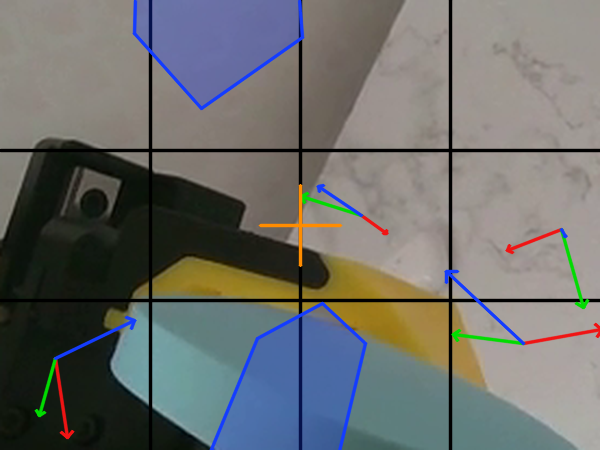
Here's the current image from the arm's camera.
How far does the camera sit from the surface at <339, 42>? approx. 770 mm
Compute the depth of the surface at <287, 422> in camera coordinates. approx. 78 mm
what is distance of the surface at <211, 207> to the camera approx. 185 mm
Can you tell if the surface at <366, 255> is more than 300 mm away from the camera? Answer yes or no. yes
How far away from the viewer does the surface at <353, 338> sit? approx. 110 mm
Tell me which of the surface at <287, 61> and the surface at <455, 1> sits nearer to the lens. the surface at <455, 1>
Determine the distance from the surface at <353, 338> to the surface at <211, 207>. approx. 81 mm
